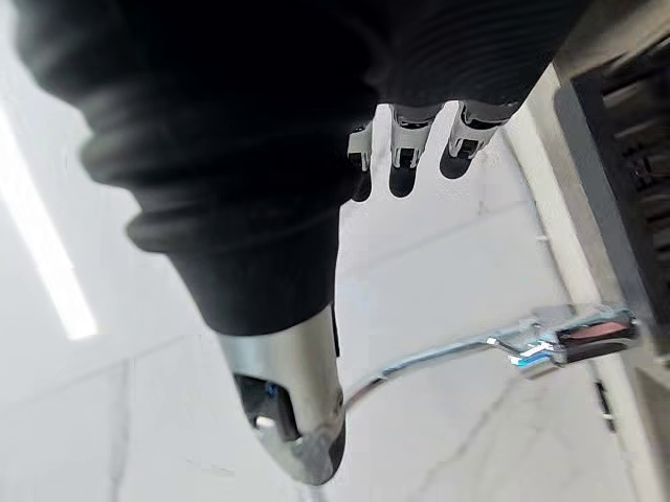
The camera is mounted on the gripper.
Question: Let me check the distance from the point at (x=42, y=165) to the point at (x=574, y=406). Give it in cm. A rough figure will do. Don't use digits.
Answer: eighty-one centimetres

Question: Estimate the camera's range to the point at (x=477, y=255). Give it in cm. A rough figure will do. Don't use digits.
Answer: forty-four centimetres

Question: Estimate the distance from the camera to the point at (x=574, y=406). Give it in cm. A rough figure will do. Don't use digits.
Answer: forty-three centimetres

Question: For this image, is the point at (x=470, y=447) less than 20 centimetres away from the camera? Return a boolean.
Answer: false

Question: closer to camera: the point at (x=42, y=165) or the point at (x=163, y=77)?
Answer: the point at (x=163, y=77)

